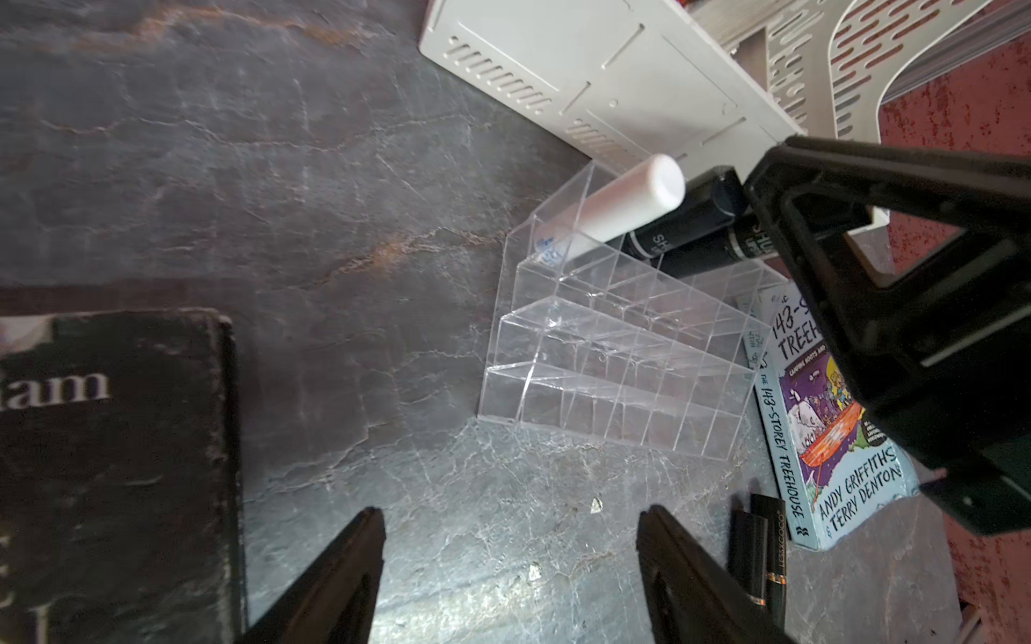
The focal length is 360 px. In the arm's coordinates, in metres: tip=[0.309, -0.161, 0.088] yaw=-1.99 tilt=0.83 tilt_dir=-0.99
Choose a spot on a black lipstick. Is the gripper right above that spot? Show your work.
Black lipstick: at (719, 250)
Going straight down, the gripper lands at: (423, 473)
Error right in the image ~ 0.093 m
Error up in the image ~ 0.086 m
Image right, in the arm's axes = (cos(yaw), sin(yaw)) = (cos(-1.99), sin(-1.99)) = (-0.407, -0.913)
Image up, in the arm's axes = (-sin(yaw), cos(yaw)) = (0.913, -0.407)
Move = error right * image right + error up * image up = 0.093 * (-0.407, -0.913) + 0.086 * (0.913, -0.407) = (0.041, -0.120) m
Goal = tip + move = (0.309, -0.161) + (0.041, -0.120) = (0.350, -0.281) m
Distance to move = sqrt(0.041**2 + (-0.120)**2) = 0.127 m
Lined up (within 0.02 m)? 0.127 >= 0.02, so no
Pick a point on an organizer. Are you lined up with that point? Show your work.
Organizer: at (614, 379)
Going straight down, the gripper lands at: (423, 473)
Error right in the image ~ 0.115 m
Error up in the image ~ 0.041 m
Image right, in the arm's axes = (cos(yaw), sin(yaw)) = (cos(-1.99), sin(-1.99)) = (-0.407, -0.913)
Image up, in the arm's axes = (-sin(yaw), cos(yaw)) = (0.913, -0.407)
Move = error right * image right + error up * image up = 0.115 * (-0.407, -0.913) + 0.041 * (0.913, -0.407) = (-0.009, -0.122) m
Goal = tip + move = (0.309, -0.161) + (-0.009, -0.122) = (0.300, -0.283) m
Distance to move = sqrt((-0.009)**2 + (-0.122)**2) = 0.122 m
Lined up (within 0.02 m)? 0.122 >= 0.02, so no
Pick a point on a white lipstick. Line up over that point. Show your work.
White lipstick: at (630, 200)
Going straight down, the gripper lands at: (423, 473)
Error right in the image ~ 0.042 m
Error up in the image ~ 0.093 m
Image right, in the arm's axes = (cos(yaw), sin(yaw)) = (cos(-1.99), sin(-1.99)) = (-0.407, -0.913)
Image up, in the arm's axes = (-sin(yaw), cos(yaw)) = (0.913, -0.407)
Move = error right * image right + error up * image up = 0.042 * (-0.407, -0.913) + 0.093 * (0.913, -0.407) = (0.068, -0.076) m
Goal = tip + move = (0.309, -0.161) + (0.068, -0.076) = (0.377, -0.237) m
Distance to move = sqrt(0.068**2 + (-0.076)**2) = 0.102 m
Lined up before the move (within 0.02 m)? 0.102 >= 0.02, so no
